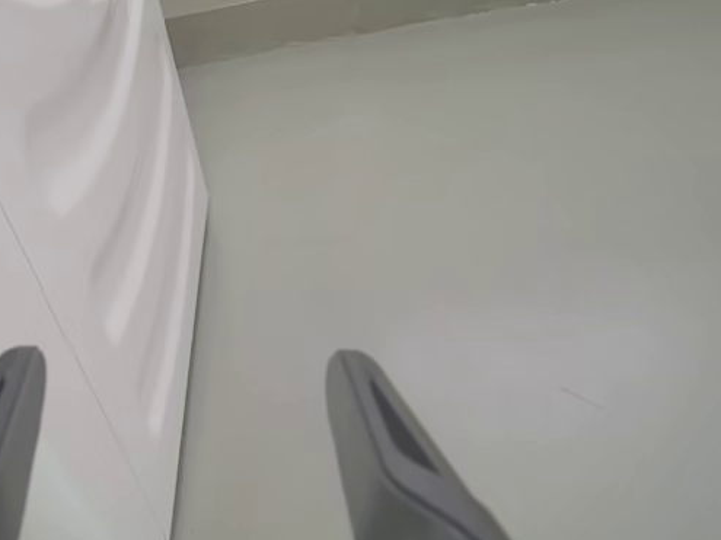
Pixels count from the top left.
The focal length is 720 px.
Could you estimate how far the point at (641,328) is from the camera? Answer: About 61.6 cm.
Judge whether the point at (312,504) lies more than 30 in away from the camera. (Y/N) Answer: N.
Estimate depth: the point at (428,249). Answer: About 70.9 cm.
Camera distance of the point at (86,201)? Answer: About 38.7 cm.
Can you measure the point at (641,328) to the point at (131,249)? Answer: About 39.3 cm.
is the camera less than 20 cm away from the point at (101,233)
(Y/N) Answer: N.
